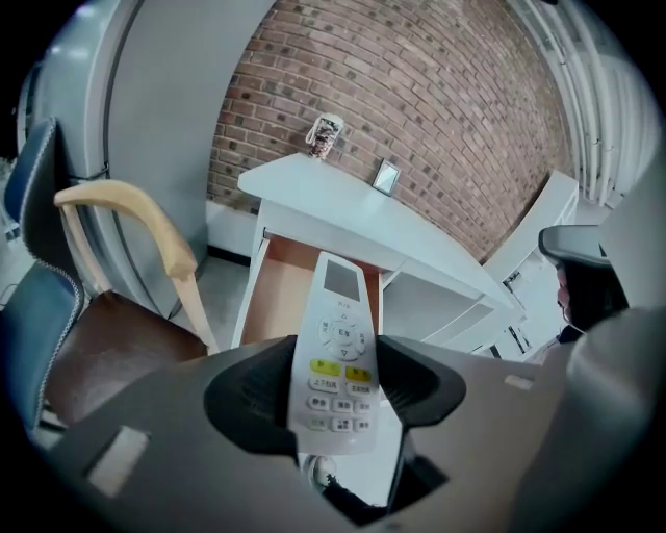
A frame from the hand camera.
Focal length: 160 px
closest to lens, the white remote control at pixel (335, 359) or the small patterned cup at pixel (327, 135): the white remote control
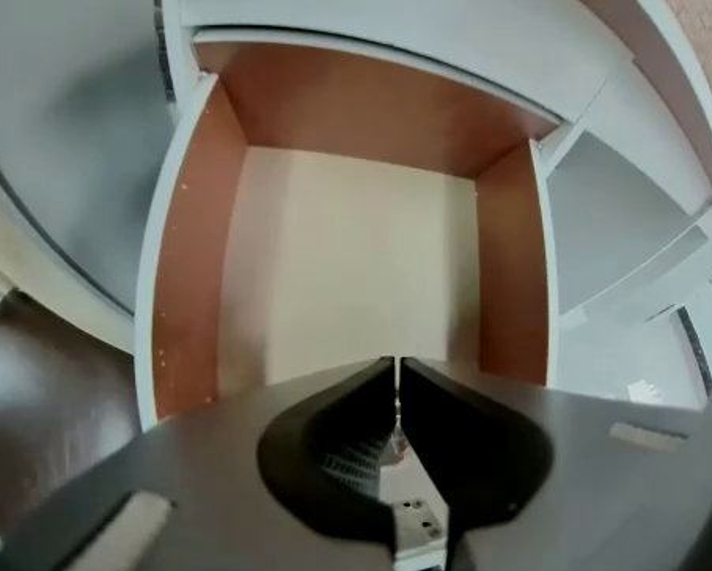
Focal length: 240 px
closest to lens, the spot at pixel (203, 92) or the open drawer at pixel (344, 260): the spot at pixel (203, 92)
